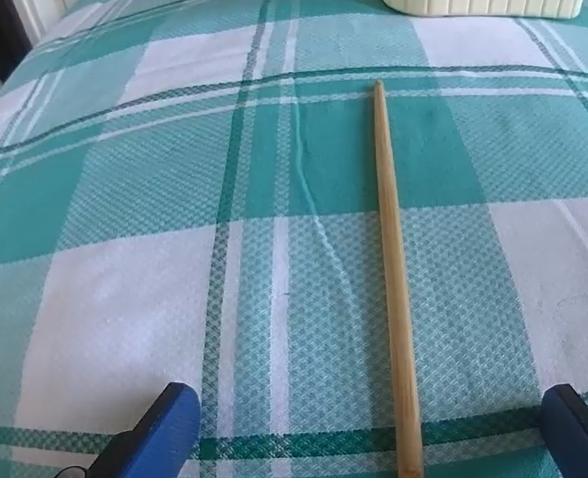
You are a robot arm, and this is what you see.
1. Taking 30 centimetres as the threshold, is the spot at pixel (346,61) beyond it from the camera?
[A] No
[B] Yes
[A] No
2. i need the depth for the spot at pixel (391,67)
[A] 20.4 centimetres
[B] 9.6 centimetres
[A] 20.4 centimetres
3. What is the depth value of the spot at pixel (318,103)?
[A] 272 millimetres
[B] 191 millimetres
[B] 191 millimetres
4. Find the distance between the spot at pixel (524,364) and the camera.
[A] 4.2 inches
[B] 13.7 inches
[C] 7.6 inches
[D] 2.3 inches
[A] 4.2 inches
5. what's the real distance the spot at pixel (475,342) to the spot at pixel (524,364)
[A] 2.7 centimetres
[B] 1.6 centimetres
[B] 1.6 centimetres
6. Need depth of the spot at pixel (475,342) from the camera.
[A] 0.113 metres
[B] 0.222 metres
[A] 0.113 metres
